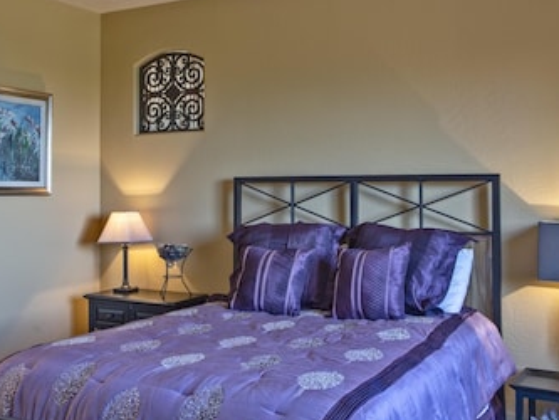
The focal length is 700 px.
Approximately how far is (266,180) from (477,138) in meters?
1.32

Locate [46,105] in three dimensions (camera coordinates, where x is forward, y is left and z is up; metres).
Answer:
(4.65, 1.60, 0.72)

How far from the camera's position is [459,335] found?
3197mm

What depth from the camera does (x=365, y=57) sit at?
13.8ft

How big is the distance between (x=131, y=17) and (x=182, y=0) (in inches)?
17.9

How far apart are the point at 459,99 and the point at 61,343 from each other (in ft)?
8.17

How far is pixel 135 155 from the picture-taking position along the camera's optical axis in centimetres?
499

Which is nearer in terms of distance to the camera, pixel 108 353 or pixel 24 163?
pixel 108 353

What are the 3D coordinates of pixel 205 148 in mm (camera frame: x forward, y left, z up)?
(4726, 508, 420)

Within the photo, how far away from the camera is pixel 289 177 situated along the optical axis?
440 centimetres

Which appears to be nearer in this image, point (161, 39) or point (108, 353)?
point (108, 353)

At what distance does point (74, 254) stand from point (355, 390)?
3181mm

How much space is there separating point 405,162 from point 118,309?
201 cm

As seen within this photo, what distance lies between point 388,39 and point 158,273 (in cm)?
223

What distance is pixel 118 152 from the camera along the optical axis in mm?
5056

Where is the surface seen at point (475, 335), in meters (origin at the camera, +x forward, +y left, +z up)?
(3.33, -0.91, -0.58)

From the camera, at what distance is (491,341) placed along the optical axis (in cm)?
346

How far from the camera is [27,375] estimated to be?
2.50m

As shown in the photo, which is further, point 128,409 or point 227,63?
point 227,63

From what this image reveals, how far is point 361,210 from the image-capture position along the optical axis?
4.19 m

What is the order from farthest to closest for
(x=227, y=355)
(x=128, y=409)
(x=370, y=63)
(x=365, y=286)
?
(x=370, y=63), (x=365, y=286), (x=227, y=355), (x=128, y=409)

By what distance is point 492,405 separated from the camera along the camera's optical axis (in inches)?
140

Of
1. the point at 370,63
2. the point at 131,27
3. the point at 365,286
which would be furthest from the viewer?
the point at 131,27
